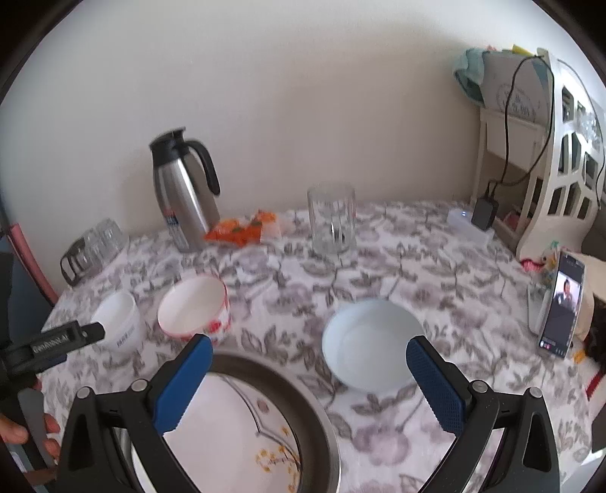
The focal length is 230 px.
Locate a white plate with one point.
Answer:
(227, 417)

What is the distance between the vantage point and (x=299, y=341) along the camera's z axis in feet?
0.975

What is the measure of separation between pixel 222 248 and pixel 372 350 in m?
0.371

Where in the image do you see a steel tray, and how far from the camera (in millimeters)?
(322, 413), 173 millimeters

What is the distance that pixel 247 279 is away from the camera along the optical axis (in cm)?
39.8

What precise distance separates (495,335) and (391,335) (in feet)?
0.568

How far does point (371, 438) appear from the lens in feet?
0.625

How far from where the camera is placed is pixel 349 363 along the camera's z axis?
0.808ft

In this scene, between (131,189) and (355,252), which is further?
(131,189)

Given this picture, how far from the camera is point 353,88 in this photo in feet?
1.334

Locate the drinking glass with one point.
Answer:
(332, 220)

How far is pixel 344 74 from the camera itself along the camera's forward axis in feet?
1.260

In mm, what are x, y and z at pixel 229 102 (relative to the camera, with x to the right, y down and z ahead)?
(-180, -381, 421)

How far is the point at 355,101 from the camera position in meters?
0.425

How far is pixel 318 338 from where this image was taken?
0.298 meters

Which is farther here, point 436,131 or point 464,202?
point 464,202

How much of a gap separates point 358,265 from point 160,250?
0.488 meters

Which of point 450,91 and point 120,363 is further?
point 450,91

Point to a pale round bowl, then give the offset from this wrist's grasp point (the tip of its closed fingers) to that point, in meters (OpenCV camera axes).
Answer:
[373, 343], offset (0.077, 0.053, 0.127)

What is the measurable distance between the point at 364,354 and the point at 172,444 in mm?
255

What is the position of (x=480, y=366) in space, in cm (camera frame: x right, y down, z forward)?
(22.3, 12.8, 21.9)
